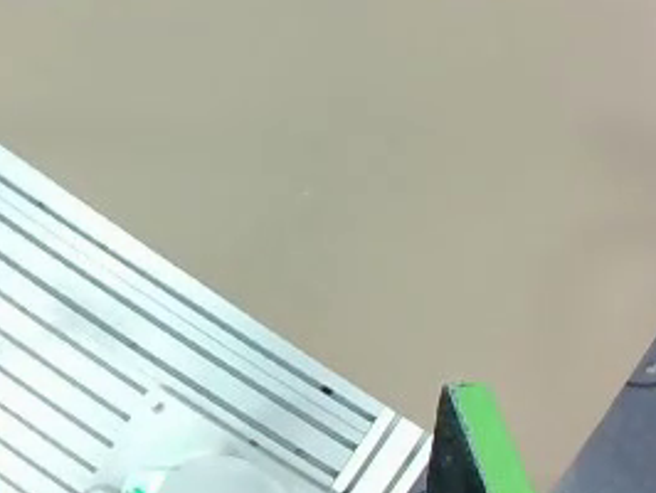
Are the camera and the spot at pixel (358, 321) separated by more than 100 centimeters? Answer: no
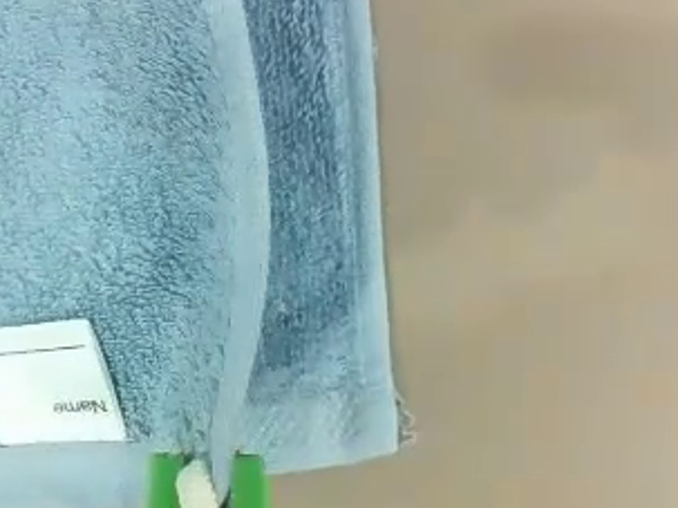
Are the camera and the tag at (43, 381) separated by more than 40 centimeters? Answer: no
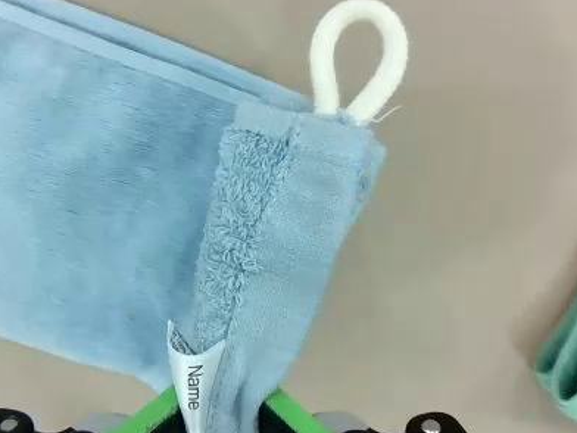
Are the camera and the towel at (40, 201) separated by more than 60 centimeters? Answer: no
